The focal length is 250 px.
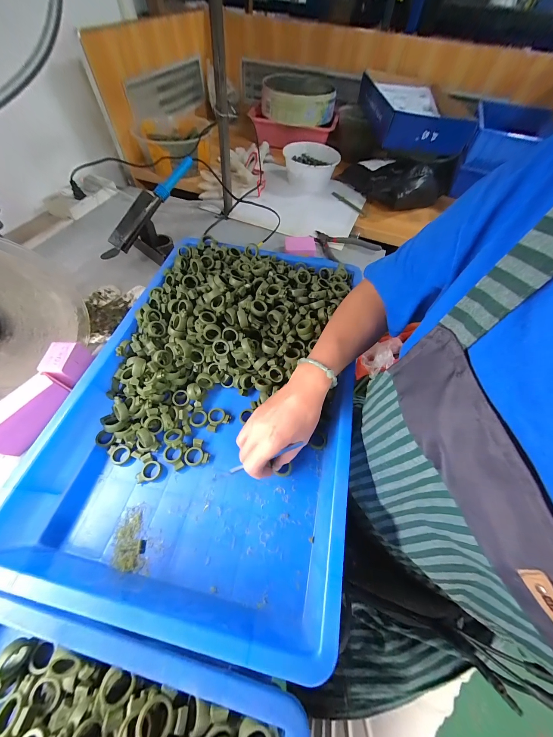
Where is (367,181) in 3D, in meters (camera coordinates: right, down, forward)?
(0.277, -0.568, 0.759)

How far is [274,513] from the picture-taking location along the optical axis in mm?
333

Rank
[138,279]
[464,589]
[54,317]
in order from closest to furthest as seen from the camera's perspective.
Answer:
[464,589] → [54,317] → [138,279]

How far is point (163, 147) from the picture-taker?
28.80 inches

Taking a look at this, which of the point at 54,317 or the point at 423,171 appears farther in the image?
the point at 423,171

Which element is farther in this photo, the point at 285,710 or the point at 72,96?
the point at 72,96

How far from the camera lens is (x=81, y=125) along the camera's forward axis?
731 mm

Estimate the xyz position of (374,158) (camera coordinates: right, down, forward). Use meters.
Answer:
(0.296, -0.632, 0.752)

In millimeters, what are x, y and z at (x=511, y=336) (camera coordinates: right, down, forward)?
(167, -22, 177)

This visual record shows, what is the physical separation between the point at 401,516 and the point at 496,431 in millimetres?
178

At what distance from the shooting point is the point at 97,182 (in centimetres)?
71.0

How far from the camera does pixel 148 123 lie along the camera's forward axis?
0.830 meters

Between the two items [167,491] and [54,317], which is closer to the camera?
[167,491]

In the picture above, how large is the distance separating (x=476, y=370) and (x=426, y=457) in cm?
9.4

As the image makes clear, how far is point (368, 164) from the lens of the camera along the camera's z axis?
76.4 centimetres

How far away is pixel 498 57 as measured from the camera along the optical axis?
748mm

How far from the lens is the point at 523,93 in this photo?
28.20 inches

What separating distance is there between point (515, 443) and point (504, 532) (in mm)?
67

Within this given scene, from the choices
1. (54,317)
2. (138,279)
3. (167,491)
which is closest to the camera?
(167,491)

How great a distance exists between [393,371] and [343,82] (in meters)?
1.369

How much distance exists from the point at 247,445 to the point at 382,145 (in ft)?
3.022

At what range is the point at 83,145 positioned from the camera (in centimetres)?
77.0

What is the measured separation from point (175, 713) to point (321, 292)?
1.644 feet
